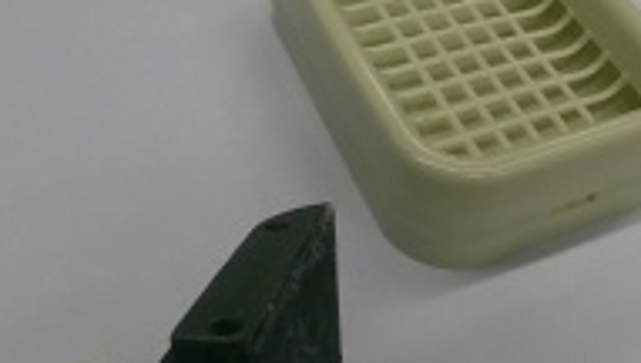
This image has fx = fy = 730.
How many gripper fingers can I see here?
Just one gripper finger is visible.

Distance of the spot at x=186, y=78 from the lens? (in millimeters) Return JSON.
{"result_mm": 225}

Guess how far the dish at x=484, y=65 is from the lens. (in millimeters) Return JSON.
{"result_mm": 201}

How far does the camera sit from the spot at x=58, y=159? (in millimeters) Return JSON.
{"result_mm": 207}

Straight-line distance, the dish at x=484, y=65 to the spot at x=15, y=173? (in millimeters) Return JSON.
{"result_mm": 126}

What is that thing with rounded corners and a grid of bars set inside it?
It looks like a pale green plastic soap dish.

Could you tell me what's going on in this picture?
A pale green plastic dish with a grid inside sits on a plain, light grey surface, partly cut off by the edge of the photo. A dark, pointed gripper finger reaches in from the bottom, close to the dish but with a gap between them.

